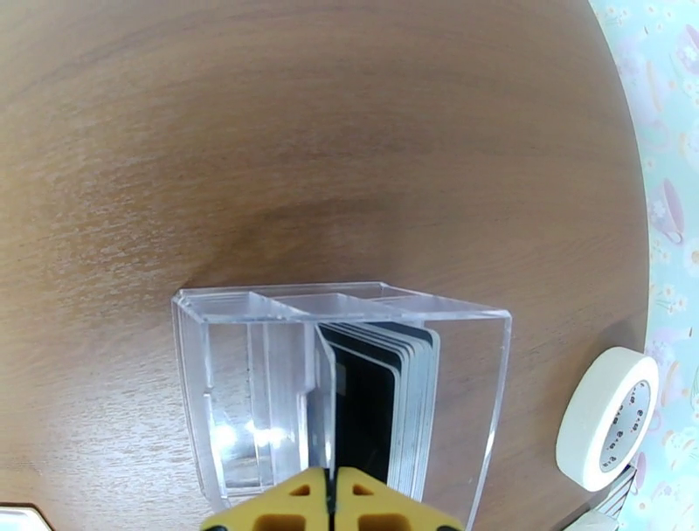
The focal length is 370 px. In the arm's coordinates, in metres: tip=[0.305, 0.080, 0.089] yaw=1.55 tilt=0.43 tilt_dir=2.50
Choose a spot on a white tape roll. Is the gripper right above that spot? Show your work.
White tape roll: at (605, 423)
Where the gripper would land: (303, 377)
Offset right in the image ≈ 0.200 m
Offset up in the image ≈ -0.058 m
Image right, in the arm's axes = (cos(yaw), sin(yaw)) = (cos(1.55), sin(1.55)) = (0.021, 1.000)
Image up, in the arm's axes = (-sin(yaw), cos(yaw)) = (-1.000, 0.021)
Move = offset right × image right + offset up × image up = 0.200 × (0.021, 1.000) + (-0.058) × (-1.000, 0.021) = (0.062, 0.199) m
Goal = tip + move = (0.305, 0.080) + (0.062, 0.199) = (0.367, 0.279) m
Distance to move = √(0.062² + 0.199²) = 0.208 m
Lined up (within 0.02 m)? 0.208 ≥ 0.02, so no
